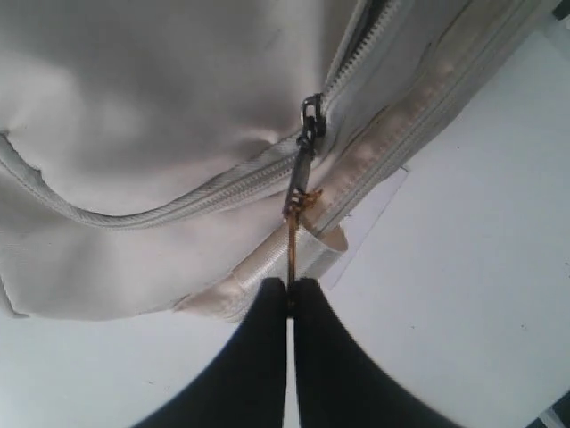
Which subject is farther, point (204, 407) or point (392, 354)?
point (392, 354)

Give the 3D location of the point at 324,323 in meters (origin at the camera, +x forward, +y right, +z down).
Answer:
(0.092, 0.008, 0.023)

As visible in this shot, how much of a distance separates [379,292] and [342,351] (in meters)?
0.27

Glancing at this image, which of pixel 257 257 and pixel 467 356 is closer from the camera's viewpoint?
pixel 257 257

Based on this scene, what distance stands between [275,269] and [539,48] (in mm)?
248

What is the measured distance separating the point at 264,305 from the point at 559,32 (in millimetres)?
309

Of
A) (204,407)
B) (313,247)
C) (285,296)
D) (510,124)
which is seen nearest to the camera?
(204,407)

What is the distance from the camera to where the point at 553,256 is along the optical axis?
326mm

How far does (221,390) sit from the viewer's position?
7.0 centimetres

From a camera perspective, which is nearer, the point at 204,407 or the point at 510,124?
the point at 204,407

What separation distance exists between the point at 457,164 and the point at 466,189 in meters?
0.02

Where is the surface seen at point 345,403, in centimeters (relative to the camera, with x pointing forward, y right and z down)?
(6.6, 0.9, 2.8)

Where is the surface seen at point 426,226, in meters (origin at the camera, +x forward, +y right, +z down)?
(0.333, 0.107, 0.009)

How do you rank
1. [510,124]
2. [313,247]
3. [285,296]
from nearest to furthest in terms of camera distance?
1. [285,296]
2. [313,247]
3. [510,124]

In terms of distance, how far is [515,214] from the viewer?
1.060 ft

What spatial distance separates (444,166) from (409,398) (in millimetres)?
282

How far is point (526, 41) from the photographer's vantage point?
30.3 cm

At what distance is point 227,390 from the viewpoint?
0.230 ft

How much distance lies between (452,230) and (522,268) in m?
0.06

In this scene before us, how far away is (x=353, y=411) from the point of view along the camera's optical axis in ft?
0.21

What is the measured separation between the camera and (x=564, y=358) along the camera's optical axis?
33.7cm

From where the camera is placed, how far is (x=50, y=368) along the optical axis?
384 mm

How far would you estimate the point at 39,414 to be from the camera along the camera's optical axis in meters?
0.39
